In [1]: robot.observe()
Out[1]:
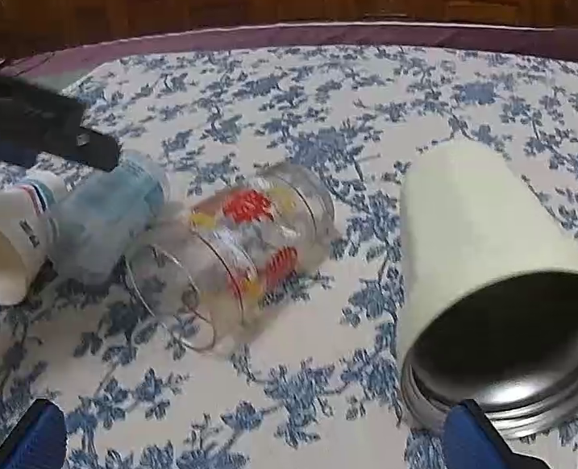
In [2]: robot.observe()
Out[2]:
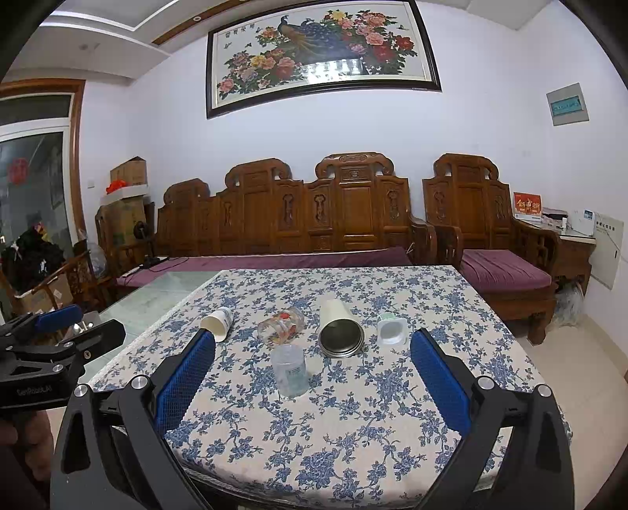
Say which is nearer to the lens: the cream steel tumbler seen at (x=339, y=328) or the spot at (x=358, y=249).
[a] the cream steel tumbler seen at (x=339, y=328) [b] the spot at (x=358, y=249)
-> [a]
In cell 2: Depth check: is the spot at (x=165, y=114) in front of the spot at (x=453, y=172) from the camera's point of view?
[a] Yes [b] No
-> [b]
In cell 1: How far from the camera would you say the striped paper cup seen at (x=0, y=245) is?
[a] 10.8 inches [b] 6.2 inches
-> [a]
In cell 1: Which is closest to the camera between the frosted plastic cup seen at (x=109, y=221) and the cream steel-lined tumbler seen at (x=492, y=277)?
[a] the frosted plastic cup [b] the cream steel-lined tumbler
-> [b]
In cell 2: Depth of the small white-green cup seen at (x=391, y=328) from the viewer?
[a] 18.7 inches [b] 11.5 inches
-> [a]
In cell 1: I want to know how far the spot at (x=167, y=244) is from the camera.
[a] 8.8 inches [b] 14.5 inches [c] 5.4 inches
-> [a]
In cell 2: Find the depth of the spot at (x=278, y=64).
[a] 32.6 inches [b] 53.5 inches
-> [b]
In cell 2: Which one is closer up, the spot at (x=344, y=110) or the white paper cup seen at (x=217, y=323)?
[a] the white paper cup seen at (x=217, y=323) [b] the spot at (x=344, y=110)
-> [a]
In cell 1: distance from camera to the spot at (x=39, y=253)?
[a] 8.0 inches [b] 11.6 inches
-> [b]
